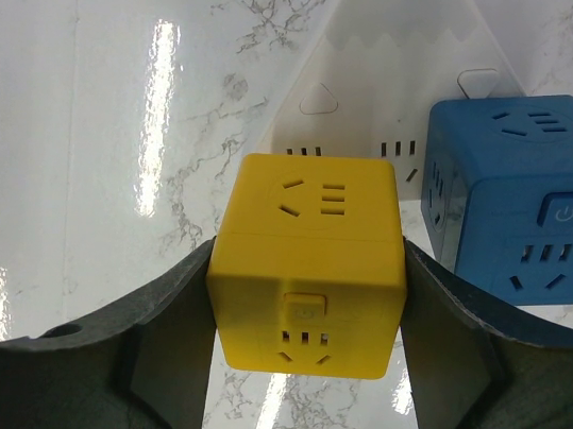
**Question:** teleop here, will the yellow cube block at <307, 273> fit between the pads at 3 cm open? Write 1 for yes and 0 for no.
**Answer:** 0

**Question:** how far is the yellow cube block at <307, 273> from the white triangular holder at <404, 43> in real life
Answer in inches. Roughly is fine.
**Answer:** 4 in

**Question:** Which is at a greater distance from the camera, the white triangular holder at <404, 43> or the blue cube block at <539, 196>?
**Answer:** the white triangular holder

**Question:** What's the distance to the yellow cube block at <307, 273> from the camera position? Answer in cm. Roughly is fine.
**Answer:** 12 cm

